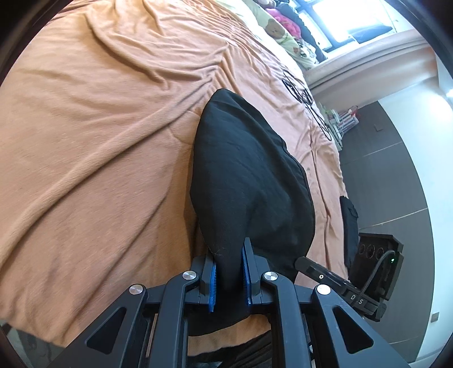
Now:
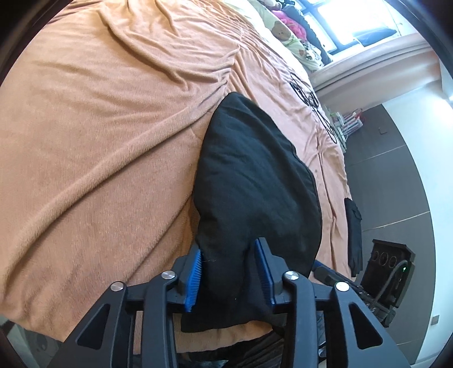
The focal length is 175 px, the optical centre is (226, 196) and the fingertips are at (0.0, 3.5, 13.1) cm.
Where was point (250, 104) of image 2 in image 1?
[240, 100]
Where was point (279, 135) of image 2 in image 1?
[269, 130]
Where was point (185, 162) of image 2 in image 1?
[161, 163]
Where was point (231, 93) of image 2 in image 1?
[220, 89]
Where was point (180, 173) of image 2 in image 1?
[154, 174]
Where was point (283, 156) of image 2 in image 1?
[274, 151]
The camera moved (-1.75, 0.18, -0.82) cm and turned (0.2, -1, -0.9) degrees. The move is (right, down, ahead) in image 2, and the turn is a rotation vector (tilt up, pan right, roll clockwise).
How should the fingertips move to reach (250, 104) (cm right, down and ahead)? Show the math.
Match in image 1: (240, 100)
Lens distortion: too large to triangulate
Depth by eye ≈ 21.3 cm
Right of the camera ≈ 3.3 cm
Down from the camera ≈ -12.5 cm
Offset = (right, down, depth) − fingertips = (3.3, -12.5, 21.3) − (0.0, 3.5, 13.1) = (3.3, -16.0, 8.2) cm
Between the fingers? no
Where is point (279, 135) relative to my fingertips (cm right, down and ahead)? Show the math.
Match in image 1: (269, 130)
Lens distortion: too large to triangulate
Depth by eye ≈ 21.0 cm
Right of the camera ≈ 6.8 cm
Down from the camera ≈ -7.9 cm
Offset = (right, down, depth) − fingertips = (6.8, -7.9, 21.0) − (0.0, 3.5, 13.1) = (6.8, -11.4, 7.9) cm
Between the fingers? no
